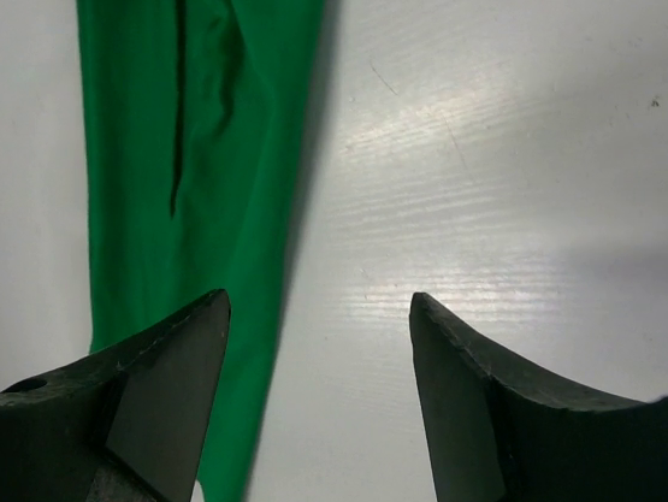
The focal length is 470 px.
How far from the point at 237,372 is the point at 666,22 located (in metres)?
0.298

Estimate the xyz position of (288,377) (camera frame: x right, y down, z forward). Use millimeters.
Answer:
(-30, 83, 311)

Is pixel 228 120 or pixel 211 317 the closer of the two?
pixel 211 317

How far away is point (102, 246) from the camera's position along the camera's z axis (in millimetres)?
402

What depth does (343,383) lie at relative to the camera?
0.285m

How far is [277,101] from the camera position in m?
0.246

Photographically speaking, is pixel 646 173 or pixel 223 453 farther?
pixel 223 453

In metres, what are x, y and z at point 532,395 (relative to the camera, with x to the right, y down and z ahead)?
(0.029, 0.021, 0.070)

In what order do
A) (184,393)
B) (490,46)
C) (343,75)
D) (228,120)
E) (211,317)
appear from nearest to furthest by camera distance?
(184,393) < (211,317) < (490,46) < (343,75) < (228,120)

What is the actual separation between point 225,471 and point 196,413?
284 millimetres

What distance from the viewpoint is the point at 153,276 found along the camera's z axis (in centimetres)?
37.0

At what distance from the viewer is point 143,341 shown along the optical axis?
0.327 ft

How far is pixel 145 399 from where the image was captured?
8.5 centimetres

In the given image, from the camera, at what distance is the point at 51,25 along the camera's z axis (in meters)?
0.390

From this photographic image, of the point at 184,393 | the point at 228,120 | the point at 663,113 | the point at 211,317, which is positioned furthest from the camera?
the point at 228,120

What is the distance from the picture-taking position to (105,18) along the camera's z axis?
1.090 ft

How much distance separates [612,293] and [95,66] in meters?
0.369

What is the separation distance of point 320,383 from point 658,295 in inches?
7.38

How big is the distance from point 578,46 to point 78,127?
0.380m

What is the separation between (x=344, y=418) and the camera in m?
0.290

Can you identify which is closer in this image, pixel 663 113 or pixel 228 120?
pixel 663 113

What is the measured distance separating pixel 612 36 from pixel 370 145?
0.365ft

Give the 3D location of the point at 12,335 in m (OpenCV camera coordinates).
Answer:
(-0.402, 0.105, 0.588)
